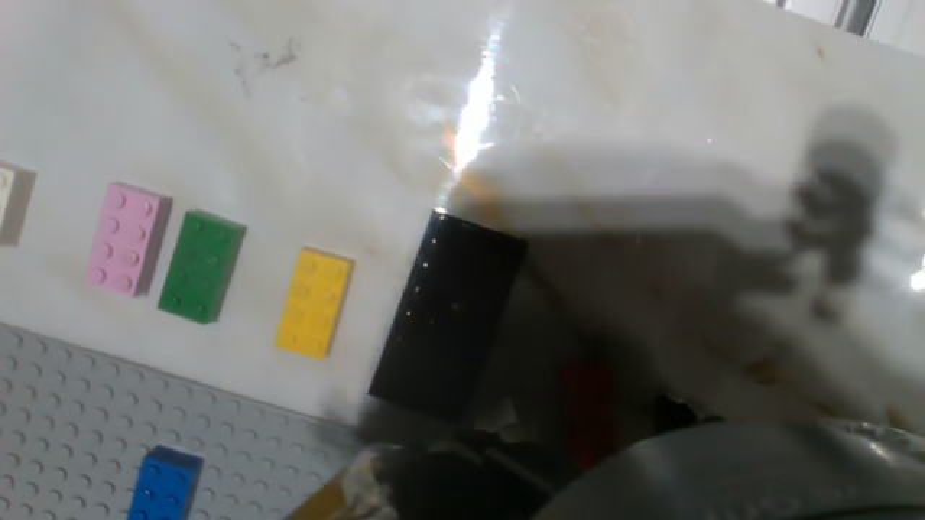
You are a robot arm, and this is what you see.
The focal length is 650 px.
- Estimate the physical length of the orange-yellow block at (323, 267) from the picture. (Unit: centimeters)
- 3.2 cm
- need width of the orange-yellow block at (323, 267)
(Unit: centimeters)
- 1.6 cm
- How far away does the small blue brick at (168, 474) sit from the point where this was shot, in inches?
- 8.2 in
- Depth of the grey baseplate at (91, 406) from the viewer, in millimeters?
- 212 mm
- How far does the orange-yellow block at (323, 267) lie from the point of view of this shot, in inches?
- 7.9 in
